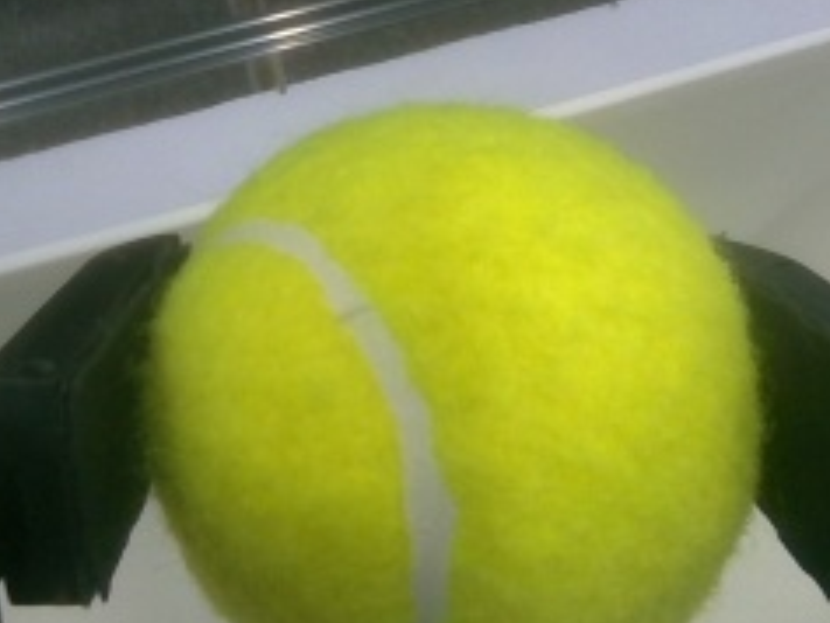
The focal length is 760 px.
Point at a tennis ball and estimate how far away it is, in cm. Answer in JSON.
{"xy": [453, 386], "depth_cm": 6.4}
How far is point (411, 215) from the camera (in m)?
0.07
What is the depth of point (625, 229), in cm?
7.3
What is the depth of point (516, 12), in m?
1.23
